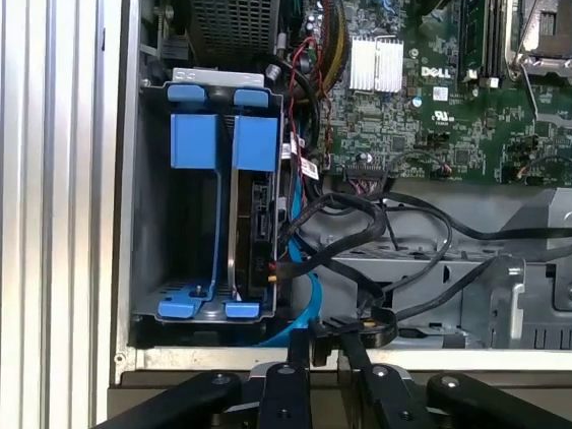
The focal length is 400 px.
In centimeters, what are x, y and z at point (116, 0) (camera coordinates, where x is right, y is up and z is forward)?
(-14.3, 18.1, 34.3)

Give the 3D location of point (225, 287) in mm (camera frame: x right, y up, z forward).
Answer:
(-37, -44, 243)

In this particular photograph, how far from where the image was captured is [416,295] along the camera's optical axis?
264 mm

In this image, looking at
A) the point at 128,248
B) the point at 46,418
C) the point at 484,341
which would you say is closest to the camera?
the point at 128,248

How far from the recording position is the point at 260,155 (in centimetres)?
19.6

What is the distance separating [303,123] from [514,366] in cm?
19.9

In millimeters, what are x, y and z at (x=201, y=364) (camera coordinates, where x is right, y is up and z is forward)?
(-39, -69, 183)

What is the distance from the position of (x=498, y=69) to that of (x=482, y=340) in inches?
9.02

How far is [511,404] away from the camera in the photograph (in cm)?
8.8

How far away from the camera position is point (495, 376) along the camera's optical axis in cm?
19.7

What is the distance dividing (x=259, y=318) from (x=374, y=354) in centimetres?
5.8

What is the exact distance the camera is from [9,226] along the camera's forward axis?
0.33 meters

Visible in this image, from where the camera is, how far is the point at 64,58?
13.22 inches

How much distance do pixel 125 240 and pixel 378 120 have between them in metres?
0.24

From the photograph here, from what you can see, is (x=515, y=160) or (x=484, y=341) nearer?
(x=484, y=341)

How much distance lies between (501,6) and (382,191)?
0.19 metres

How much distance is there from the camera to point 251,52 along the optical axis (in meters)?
0.30

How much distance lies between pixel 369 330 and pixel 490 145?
0.26m

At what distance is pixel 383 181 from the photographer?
332mm

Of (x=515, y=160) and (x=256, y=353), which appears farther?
(x=515, y=160)

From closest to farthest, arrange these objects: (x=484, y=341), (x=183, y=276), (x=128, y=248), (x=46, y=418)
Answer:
(x=128, y=248) < (x=484, y=341) < (x=183, y=276) < (x=46, y=418)

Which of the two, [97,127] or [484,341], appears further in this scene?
[97,127]

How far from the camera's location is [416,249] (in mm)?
356
